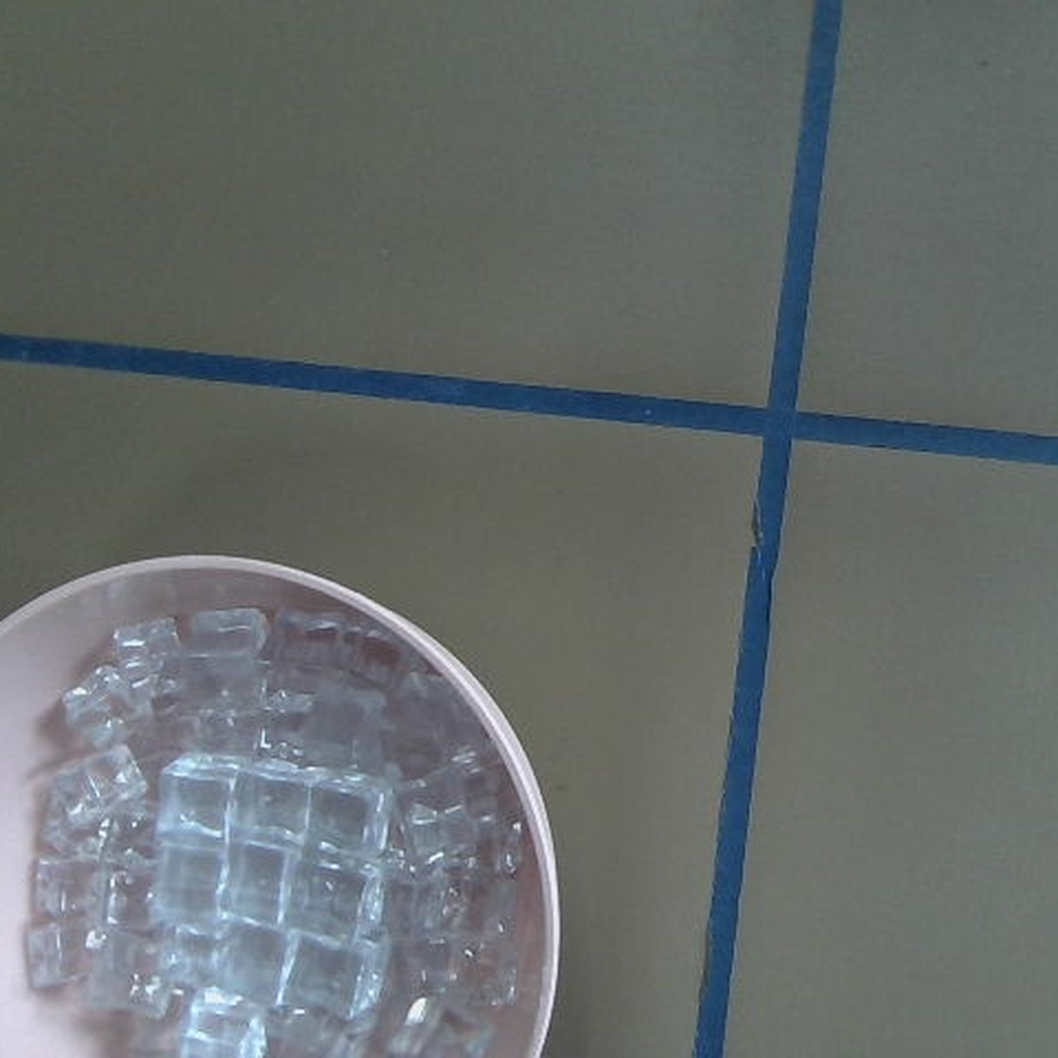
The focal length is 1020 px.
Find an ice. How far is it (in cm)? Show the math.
Location: (56, 946)
Endpoints: (57, 922), (57, 984)
Size in the image = 984 - 922 = 62 px
Actual size: about 2.0 cm
Depth = focal length * actual size / size in the image = 1020 * 2.0 / 62 = 32.9 cm
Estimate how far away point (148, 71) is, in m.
0.390
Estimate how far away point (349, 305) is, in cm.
38.1
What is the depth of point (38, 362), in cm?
39.1
